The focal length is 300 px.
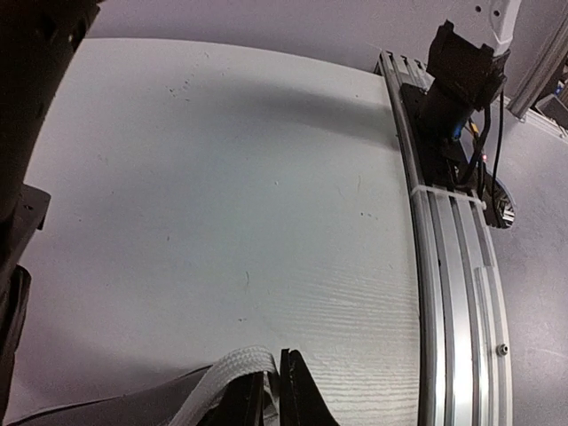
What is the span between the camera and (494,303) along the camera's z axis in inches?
8.85

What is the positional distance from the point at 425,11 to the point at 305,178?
1.218 feet

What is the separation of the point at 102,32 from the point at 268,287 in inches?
22.42

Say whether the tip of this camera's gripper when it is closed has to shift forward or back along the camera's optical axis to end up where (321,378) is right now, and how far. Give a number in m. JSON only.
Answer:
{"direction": "forward", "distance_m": 0.099}

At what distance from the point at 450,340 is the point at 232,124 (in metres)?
0.31

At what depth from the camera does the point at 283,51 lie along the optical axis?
0.48m

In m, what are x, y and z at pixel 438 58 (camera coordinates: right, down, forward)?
(0.177, -0.162, 0.269)

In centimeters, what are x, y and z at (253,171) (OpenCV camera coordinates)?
(-2.3, -3.5, 29.4)

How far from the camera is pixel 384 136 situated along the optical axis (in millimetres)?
356

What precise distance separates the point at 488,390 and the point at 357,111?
1.158 ft

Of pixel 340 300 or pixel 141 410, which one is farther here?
pixel 340 300

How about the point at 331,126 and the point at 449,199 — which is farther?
the point at 331,126

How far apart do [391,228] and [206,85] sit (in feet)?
0.95

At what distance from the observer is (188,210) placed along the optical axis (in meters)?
0.26

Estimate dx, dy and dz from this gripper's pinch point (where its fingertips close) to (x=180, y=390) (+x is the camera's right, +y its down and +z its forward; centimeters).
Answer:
(-6.4, 6.9, 7.5)

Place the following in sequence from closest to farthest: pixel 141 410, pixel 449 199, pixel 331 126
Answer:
pixel 141 410, pixel 449 199, pixel 331 126

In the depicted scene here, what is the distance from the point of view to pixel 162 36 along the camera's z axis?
0.47 m

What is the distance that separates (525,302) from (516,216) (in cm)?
11.7

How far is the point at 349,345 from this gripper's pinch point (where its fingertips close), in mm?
139

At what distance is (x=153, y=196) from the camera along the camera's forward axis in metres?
0.26

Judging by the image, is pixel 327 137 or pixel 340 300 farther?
pixel 327 137

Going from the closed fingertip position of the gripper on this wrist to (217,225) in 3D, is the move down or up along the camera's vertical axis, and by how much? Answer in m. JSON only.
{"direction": "up", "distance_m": 0.036}

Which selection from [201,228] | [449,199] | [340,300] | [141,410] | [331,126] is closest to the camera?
[141,410]

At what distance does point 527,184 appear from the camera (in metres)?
0.34

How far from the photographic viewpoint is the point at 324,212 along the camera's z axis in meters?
0.28

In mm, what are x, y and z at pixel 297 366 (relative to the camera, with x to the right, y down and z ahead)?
(6, 46, 80)

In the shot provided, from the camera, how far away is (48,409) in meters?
0.14
